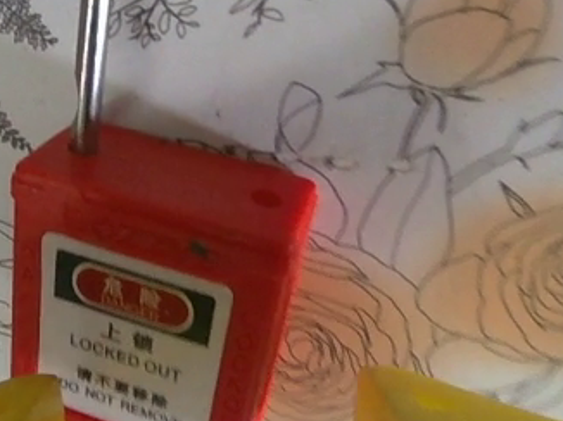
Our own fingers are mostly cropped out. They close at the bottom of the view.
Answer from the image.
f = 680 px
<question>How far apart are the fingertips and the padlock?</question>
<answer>2.5 cm</answer>
